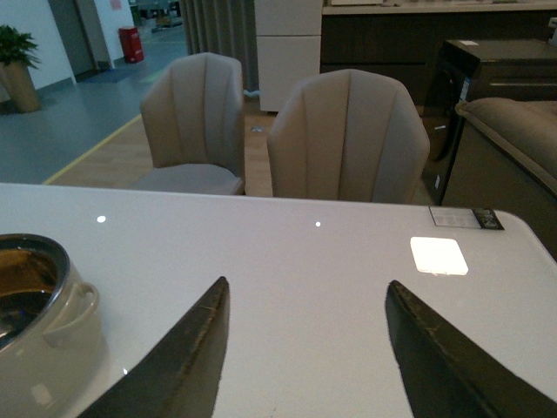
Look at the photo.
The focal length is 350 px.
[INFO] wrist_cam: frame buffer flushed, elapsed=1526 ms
Query: How far away from the viewer does the surface at column 439, row 382 sit?
Result: 0.072 meters
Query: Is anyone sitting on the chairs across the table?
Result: No, the chairs across the table are empty.
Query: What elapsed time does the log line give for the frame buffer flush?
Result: 1526 ms
Query: Please tell me the depth of the bright white square located at column 439, row 254 as seen from the camera.
Result: 0.651 meters
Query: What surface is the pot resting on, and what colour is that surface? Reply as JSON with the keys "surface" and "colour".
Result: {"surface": "table", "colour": "white"}
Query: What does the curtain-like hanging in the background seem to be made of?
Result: It seems to be made of fabric.
